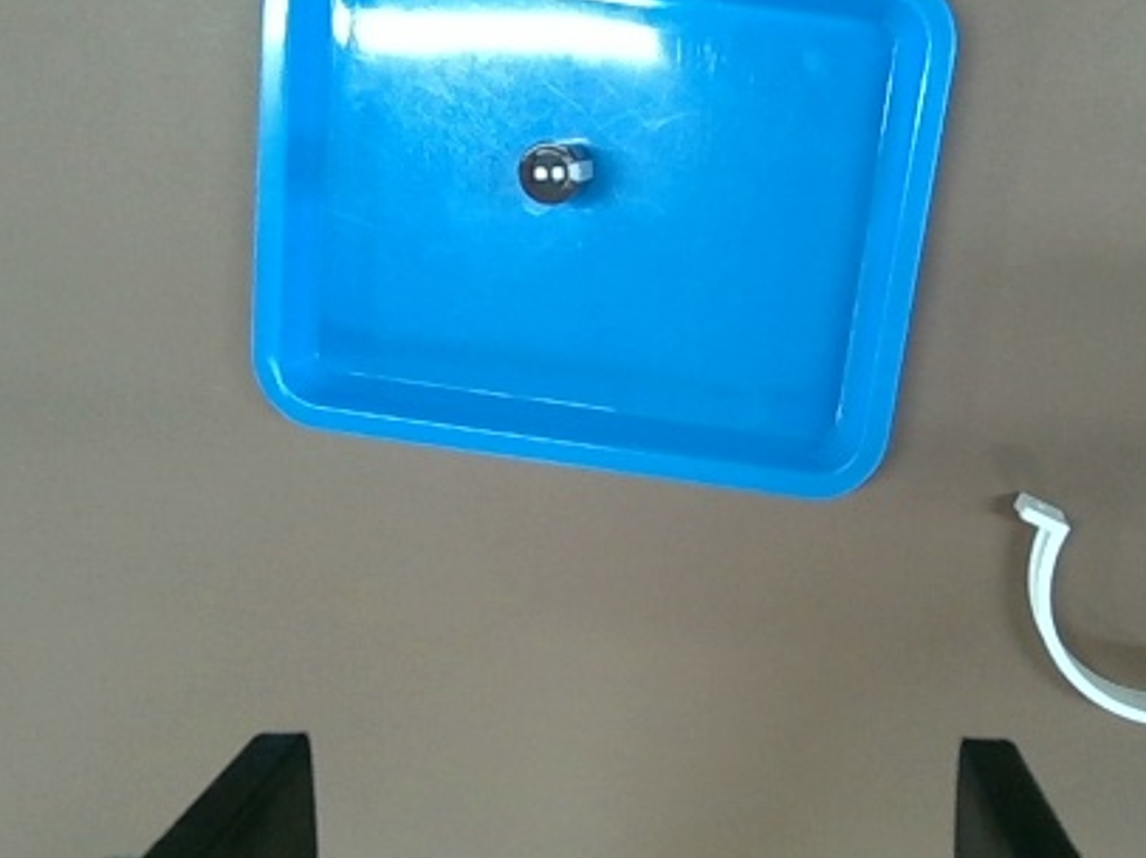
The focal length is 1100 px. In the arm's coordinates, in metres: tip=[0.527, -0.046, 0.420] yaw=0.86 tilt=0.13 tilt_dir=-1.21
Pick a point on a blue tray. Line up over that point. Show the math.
Blue tray: at (698, 317)
Spot straight below the gripper: (733, 345)
Error right in the image ≈ -0.018 m
Error up in the image ≈ 0.015 m
Image right, in the arm's axes = (cos(yaw), sin(yaw)) = (cos(0.86), sin(0.86)) = (0.652, 0.758)
Image up, in the arm's axes = (-sin(yaw), cos(yaw)) = (-0.758, 0.652)
Move = error right × image right + error up × image up = -0.018 × (0.652, 0.758) + 0.015 × (-0.758, 0.652) = (-0.023, -0.004) m
New position = tip + move = (0.527, -0.046) + (-0.023, -0.004) = (0.504, -0.050) m
Length of the move = √((-0.023)² + (-0.004)²) = 0.023 m
Lined up to begin with (within 0.02 m)? 0.023 ≥ 0.02, so no
